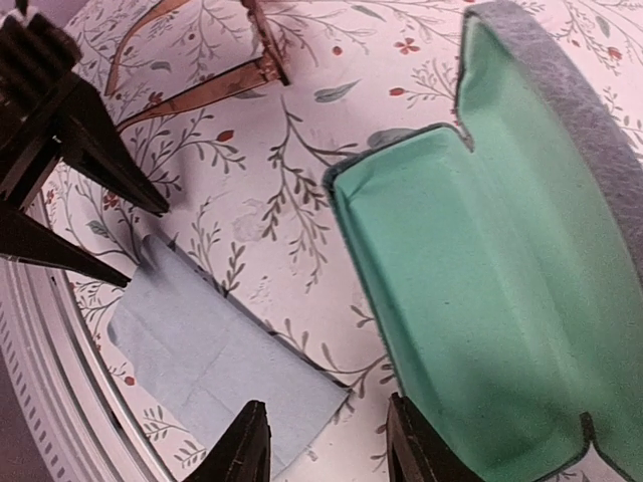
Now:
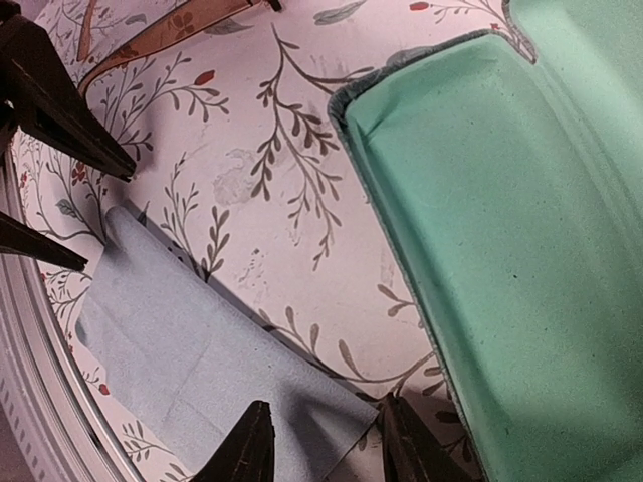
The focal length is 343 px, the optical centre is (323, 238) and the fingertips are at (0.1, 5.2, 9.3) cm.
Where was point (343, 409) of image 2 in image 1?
[323, 393]
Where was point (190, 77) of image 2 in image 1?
[213, 133]
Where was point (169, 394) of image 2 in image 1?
[190, 383]
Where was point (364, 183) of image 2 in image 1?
[344, 235]
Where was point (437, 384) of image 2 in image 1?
[390, 376]
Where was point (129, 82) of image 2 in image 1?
[157, 127]
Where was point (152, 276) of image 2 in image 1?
[180, 291]
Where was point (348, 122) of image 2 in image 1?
[335, 189]
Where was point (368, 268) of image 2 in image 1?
[344, 293]
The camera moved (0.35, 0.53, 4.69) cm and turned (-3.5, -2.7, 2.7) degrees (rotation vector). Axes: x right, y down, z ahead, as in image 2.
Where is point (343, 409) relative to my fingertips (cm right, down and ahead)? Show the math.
Match in image 1: (323, 393)
Lens distortion: significant, but it mostly cancels in the depth
With the camera's turn undone = (323, 393) rotated by (3.5, 2.7, -2.7) degrees = (346, 368)
Shift in y = 368 - 409 = -41 px
Pixels from centre = 368 - 238 = 130 px
Depth = (focal length * move down - pixels from centre * move ahead) / shift = (343 * 0.53 - 130 * 4.69) / (-41) = (181.79 - 609.7) / (-41) = -427.91 / (-41) = 10.4 cm
Right of the camera ≈ 0.7 cm
Down from the camera ≈ 5.7 cm
From the fingertips = (right, down, depth) - fingertips = (0.7, 5.7, 10.4) - (0.1, 5.2, 9.3) = (0.6, 0.5, 1.1) cm
Would closing now pinch that exact spot? maybe
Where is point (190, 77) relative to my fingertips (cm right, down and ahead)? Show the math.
Match in image 1: (213, 133)
Lens distortion: too large to triangulate
Estimated depth ≈ 14.4 cm
Right of the camera ≈ -6.4 cm
Down from the camera ≈ -7.7 cm
From the fingertips = (right, down, depth) - fingertips = (-6.4, -7.7, 14.4) - (0.1, 5.2, 9.3) = (-6.5, -12.9, 5.1) cm
Would closing now pinch that exact spot? no
